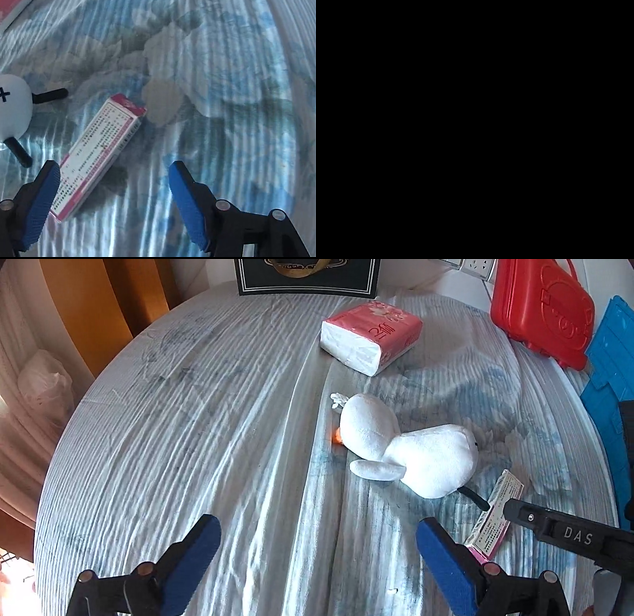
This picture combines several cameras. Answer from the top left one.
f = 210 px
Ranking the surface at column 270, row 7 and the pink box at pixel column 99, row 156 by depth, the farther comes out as the surface at column 270, row 7.
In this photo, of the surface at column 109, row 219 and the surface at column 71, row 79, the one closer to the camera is the surface at column 109, row 219.
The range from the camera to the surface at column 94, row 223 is 15 cm.
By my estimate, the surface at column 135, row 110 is 15 cm from the camera.
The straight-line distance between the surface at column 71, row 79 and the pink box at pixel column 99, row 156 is 8 cm.
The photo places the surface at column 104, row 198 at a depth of 15 cm.
